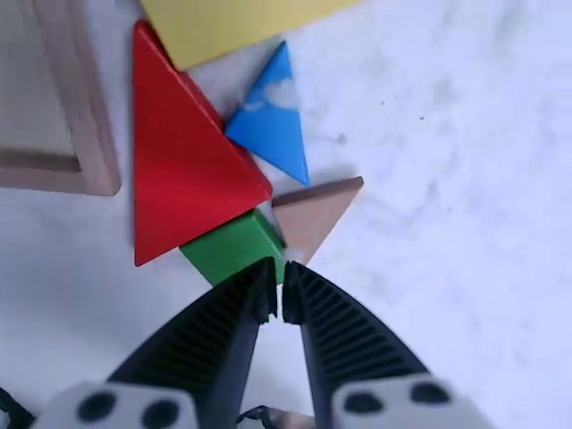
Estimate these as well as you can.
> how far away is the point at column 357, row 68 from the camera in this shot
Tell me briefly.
Looks like 127 millimetres.
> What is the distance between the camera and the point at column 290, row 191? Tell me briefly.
Maybe 152 millimetres.
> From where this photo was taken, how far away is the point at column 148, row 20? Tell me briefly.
Approximately 121 millimetres.
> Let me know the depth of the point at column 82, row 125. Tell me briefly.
Maybe 132 millimetres.
